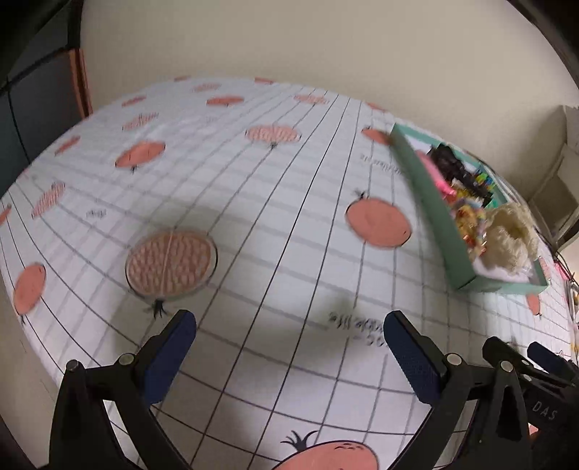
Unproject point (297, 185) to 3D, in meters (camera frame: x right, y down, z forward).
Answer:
(0.009, -0.060, 0.207)

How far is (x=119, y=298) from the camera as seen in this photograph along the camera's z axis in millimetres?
120

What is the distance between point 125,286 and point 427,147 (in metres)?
0.467

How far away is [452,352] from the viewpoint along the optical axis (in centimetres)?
12.4

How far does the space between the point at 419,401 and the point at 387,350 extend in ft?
0.155

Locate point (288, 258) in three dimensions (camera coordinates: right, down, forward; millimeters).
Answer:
(0, 7, 158)

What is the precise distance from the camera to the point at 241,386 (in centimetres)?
10.4

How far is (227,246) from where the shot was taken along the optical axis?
0.157 metres

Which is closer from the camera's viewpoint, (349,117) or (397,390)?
(397,390)

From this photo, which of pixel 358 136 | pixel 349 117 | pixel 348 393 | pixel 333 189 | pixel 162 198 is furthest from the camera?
pixel 349 117

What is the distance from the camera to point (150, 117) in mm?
294

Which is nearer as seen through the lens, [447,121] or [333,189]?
[333,189]

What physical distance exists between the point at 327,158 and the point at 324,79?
0.394 meters

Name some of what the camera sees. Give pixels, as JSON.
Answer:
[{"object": "cream yarn", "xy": [510, 235]}]

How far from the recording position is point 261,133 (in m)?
0.265

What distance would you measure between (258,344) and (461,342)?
16.0cm

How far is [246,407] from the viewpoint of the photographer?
0.320 feet

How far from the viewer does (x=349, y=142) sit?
0.282m
